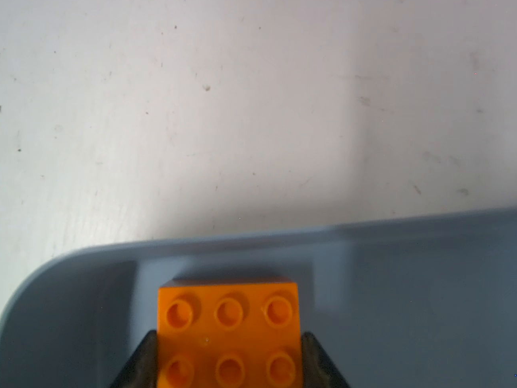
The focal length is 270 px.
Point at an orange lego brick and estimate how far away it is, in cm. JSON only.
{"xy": [228, 328], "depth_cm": 8.4}
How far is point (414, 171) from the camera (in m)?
0.116
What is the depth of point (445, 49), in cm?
12.2
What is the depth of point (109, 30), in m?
0.120
